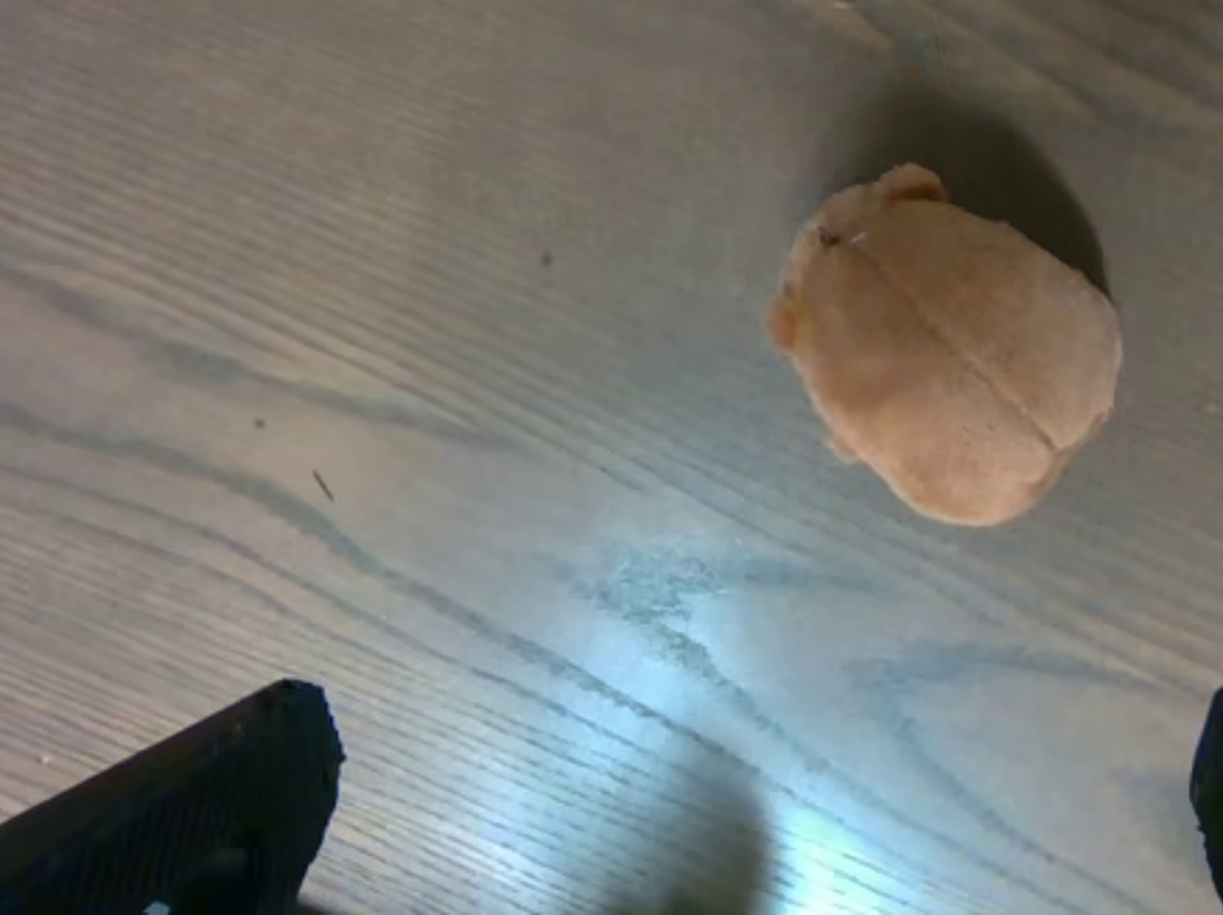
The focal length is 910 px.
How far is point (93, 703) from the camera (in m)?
0.362
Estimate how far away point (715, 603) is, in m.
0.337
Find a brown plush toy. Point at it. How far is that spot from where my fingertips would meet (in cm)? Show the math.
Where the fingertips would meet: at (741, 734), depth ≈ 9.5 cm
Brown plush toy: at (941, 328), depth ≈ 24.8 cm
Forward = object depth − fingertip depth = 24.8 − 9.5 = 15.3 cm
Right of the fingertips ≈ 5.3 cm
Down from the fingertips ≈ -5.7 cm
Total distance = √(forward² + right² + down²) = √(15.3² + 5.3² + (-5.7)²) = 17.2 cm
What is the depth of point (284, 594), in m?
0.353
